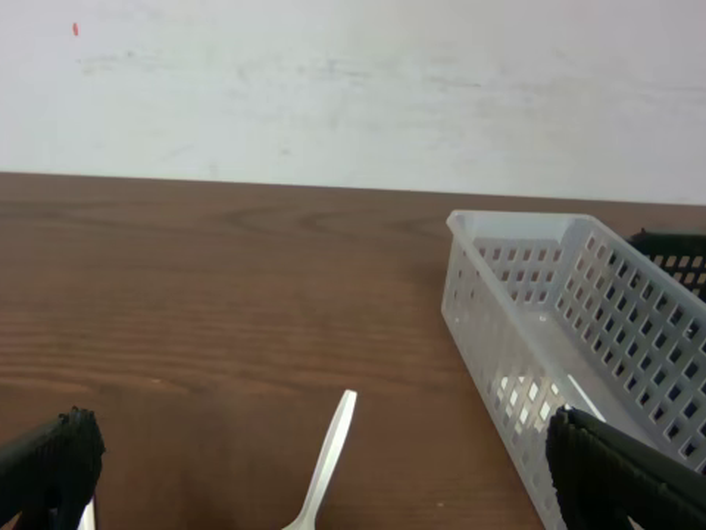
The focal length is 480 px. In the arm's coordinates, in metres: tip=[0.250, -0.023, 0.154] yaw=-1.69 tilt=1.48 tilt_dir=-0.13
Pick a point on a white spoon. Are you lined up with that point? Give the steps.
White spoon: pixel (314, 493)
Spot straight below the gripper: below the picture
Offset right in the picture ≈ 0.013 m
Offset up in the picture ≈ 0.094 m
Picture right, in the arm's axes = (cos(yaw), sin(yaw)) = (cos(-1.69), sin(-1.69)) = (-0.119, -0.993)
Picture up, in the arm's axes = (-sin(yaw), cos(yaw)) = (0.993, -0.119)
Move = offset right * picture right + offset up * picture up = 0.013 * (-0.119, -0.993) + 0.094 * (0.993, -0.119) = (0.092, -0.024) m
New position = tip + move = (0.250, -0.023) + (0.092, -0.024) = (0.342, -0.047) m
Distance to move = sqrt(0.092^2 + (-0.024)^2) = 0.095 m
Lined up (within 0.02 m)? 0.095 >= 0.02, so no
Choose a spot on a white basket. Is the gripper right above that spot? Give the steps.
White basket: pixel (583, 331)
Spot straight below the gripper: below the picture
Offset right in the picture ≈ 0.227 m
Offset up in the picture ≈ 0.238 m
Picture right, in the arm's axes = (cos(yaw), sin(yaw)) = (cos(-1.69), sin(-1.69)) = (-0.119, -0.993)
Picture up, in the arm's axes = (-sin(yaw), cos(yaw)) = (0.993, -0.119)
Move = offset right * picture right + offset up * picture up = 0.227 * (-0.119, -0.993) + 0.238 * (0.993, -0.119) = (0.209, -0.254) m
New position = tip + move = (0.250, -0.023) + (0.209, -0.254) = (0.459, -0.277) m
Distance to move = sqrt(0.209^2 + (-0.254)^2) = 0.329 m
Lined up (within 0.02 m)? 0.329 >= 0.02, so no
